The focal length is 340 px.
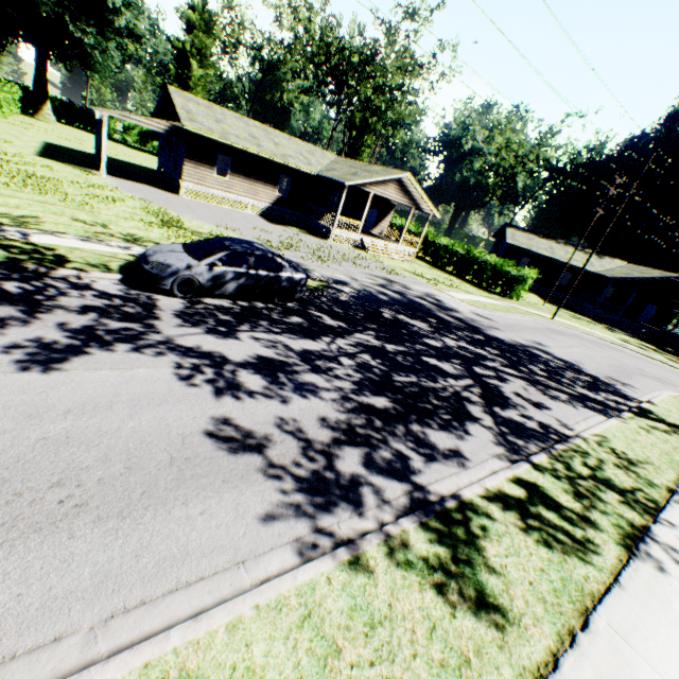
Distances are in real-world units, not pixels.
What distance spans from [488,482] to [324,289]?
9.94m

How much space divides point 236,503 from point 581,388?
559 inches

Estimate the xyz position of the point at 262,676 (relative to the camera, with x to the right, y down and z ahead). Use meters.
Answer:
(-0.67, 2.94, 2.96)

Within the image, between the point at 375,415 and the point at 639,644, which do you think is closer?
the point at 639,644

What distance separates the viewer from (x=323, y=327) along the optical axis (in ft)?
35.4

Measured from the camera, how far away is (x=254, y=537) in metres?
4.14

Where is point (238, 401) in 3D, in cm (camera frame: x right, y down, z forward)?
(-187, 115, 628)

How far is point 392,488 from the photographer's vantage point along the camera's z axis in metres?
5.56

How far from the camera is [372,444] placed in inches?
253

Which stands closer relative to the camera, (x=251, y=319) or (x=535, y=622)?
(x=535, y=622)

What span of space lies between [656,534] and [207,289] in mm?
11534

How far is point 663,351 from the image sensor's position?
1212 inches

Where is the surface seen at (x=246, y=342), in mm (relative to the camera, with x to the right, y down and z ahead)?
(-2292, 65, 8383)

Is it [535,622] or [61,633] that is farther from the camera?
[535,622]

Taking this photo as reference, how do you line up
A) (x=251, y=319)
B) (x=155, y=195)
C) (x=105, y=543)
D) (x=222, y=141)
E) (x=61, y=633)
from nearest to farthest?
(x=61, y=633) < (x=105, y=543) < (x=251, y=319) < (x=155, y=195) < (x=222, y=141)

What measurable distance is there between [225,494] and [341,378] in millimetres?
4183

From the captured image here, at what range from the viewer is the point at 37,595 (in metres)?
3.06

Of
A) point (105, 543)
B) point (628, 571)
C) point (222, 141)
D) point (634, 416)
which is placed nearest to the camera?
point (105, 543)

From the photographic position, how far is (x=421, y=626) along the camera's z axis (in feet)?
12.2

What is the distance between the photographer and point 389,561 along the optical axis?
4.28 m

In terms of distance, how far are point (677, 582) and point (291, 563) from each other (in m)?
6.37

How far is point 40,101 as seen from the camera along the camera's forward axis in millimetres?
43438

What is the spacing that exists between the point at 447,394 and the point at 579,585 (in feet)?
16.0
